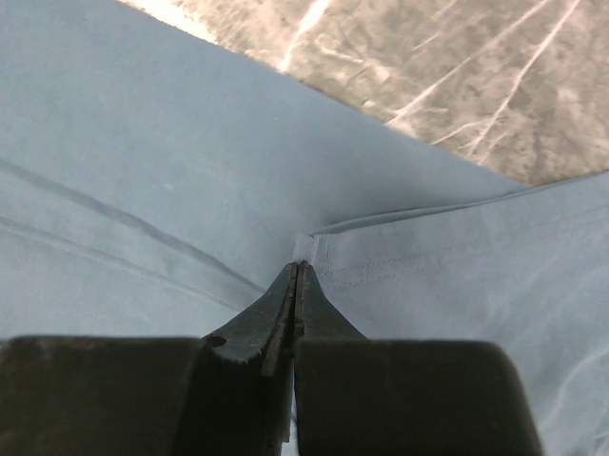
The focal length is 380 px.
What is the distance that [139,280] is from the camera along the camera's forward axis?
0.596 feet

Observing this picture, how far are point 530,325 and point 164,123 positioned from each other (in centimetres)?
22.5

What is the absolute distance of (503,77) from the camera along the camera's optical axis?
0.178 metres

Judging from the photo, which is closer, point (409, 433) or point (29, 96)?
point (409, 433)

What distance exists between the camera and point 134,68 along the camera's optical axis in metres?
0.155

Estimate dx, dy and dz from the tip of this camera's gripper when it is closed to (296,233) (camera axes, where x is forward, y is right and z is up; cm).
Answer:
(3.7, -0.2, 1.5)

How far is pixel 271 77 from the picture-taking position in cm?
16.3

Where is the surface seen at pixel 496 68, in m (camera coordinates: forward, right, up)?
(0.177, 0.088, 0.075)

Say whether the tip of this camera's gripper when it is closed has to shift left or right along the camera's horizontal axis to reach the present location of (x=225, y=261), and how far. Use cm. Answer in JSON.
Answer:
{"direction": "left", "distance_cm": 3.7}

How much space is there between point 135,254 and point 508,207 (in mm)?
189

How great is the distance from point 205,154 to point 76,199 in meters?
0.061

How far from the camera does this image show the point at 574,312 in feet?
0.712

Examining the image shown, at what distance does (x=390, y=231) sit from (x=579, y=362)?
153 millimetres

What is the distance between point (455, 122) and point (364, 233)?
0.070m

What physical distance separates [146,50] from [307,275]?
11.5 centimetres

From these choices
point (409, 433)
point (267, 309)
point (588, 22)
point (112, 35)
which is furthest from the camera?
point (588, 22)

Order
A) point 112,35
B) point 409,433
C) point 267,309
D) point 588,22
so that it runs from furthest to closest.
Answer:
point 588,22
point 112,35
point 267,309
point 409,433

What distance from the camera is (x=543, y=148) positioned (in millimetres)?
192

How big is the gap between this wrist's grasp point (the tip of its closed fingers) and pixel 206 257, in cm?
5.7

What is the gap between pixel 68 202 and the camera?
167mm

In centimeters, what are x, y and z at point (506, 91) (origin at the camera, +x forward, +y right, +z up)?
(18.0, 9.5, 6.5)

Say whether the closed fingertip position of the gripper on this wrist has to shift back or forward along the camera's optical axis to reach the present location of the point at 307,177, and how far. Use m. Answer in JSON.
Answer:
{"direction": "forward", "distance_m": 0.030}

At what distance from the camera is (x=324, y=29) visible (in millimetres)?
161

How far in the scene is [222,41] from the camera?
0.157 m

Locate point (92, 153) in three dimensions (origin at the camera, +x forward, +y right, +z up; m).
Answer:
(0.163, -0.096, 0.032)

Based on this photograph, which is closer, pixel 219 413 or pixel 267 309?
pixel 219 413

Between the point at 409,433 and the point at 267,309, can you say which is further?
the point at 267,309
